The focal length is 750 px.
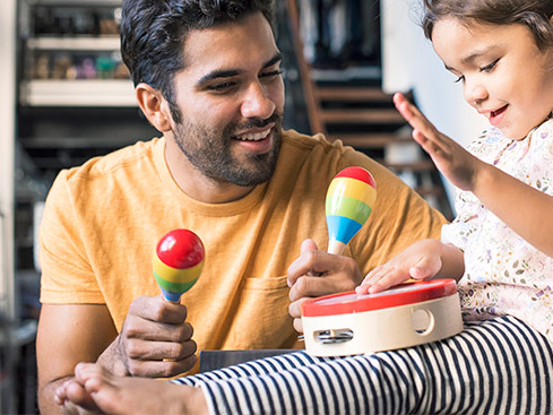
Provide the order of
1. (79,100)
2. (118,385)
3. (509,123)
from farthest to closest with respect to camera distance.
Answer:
(79,100) > (509,123) > (118,385)

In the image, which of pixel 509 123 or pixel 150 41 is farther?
pixel 150 41

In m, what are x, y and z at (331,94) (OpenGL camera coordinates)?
(0.37, 0.75, -4.97)

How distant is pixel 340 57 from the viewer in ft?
18.4

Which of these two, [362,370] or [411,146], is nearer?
[362,370]

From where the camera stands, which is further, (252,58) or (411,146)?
(411,146)

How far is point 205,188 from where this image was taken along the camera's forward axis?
3.96 feet

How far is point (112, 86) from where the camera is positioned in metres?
5.17

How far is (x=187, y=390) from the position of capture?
0.65m

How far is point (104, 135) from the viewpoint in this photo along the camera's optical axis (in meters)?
5.39

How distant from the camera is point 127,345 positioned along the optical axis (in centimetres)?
85

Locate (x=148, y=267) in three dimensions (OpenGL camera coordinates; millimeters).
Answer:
(-201, -94, -1185)

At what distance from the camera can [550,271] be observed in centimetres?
80

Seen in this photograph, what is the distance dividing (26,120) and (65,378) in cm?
461

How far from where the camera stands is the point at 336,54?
18.9 ft

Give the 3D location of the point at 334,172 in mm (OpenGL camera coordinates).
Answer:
(95, 58, -1230)

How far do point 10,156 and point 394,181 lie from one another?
3.29 meters

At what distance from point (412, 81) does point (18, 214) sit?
2857 mm

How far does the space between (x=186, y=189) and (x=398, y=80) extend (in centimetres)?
429

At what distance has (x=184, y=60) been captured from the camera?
3.78ft

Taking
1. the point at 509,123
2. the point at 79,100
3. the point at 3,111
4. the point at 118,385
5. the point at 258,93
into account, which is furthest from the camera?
the point at 79,100

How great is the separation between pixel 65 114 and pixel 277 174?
442 centimetres

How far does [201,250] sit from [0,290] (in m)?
3.45
